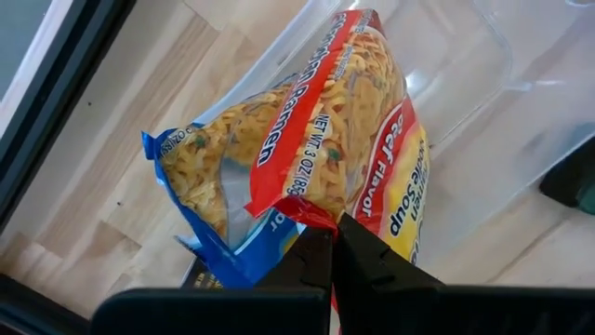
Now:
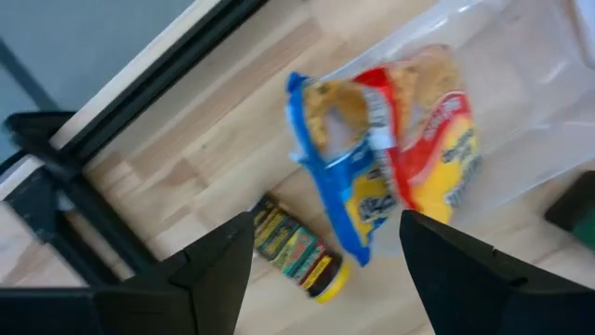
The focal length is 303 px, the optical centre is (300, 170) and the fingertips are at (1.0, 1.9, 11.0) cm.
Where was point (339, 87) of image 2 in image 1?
[227, 127]
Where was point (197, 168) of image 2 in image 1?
[122, 229]
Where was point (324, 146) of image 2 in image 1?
[226, 224]
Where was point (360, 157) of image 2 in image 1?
[282, 218]
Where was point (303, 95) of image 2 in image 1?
[171, 161]
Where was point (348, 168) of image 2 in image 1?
[269, 239]
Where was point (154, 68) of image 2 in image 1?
[16, 128]
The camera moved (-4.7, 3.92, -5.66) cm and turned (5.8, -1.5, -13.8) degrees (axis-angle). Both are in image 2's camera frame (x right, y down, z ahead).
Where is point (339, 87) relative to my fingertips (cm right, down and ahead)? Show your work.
Same point in image 1: (227, 127)
Lens distortion: small
With the camera's turn undone = (227, 127) rotated by (-5.8, 1.5, 13.8) degrees = (245, 143)
Parallax in x = 245 − 339 = -94 px
Pixels from centre = 245 − 300 = -55 px
Depth = (focal length × move right − pixels from centre × move ahead) ÷ parallax = (303 × (-4.7) − (-55) × (-5.66)) ÷ (-94) = (-1424.1 − 311.3) ÷ (-94) = -1735.4 ÷ (-94) = 18.5 cm
Right of the camera = (x − centre x) × depth ÷ focal length = (339 − 300) × 18.5 ÷ 303 = 2.4 cm
Down from the camera = (y − centre y) × depth ÷ focal length = (87 − 170) × 18.5 ÷ 303 = -5.1 cm
From the fingertips = (right, down, depth) − fingertips = (2.4, -5.1, 18.5) − (1.0, 1.9, 11.0) = (1.4, -7.0, 7.5) cm
Between the fingers? no
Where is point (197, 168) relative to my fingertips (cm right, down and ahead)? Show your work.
Same point in image 1: (122, 229)
Lens distortion: small
With the camera's turn undone = (122, 229) rotated by (-5.8, 1.5, 13.8) degrees = (117, 216)
Parallax in x = 117 − 197 = -80 px
Pixels from centre = 117 − 300 = -183 px
Depth = (focal length × move right − pixels from centre × move ahead) ÷ parallax = (303 × (-4.7) − (-183) × (-5.66)) ÷ (-80) = (-1424.1 − 1035.78) ÷ (-80) = -2459.88 ÷ (-80) = 30.7 cm
Right of the camera = (x − centre x) × depth ÷ focal length = (197 − 300) × 30.7 ÷ 303 = -10.4 cm
Down from the camera = (y − centre y) × depth ÷ focal length = (168 − 170) × 30.7 ÷ 303 = -0.2 cm
From the fingertips = (right, down, depth) − fingertips = (-10.4, -0.2, 30.7) − (1.0, 1.9, 11.0) = (-11.4, -2.1, 19.7) cm
Between the fingers? no
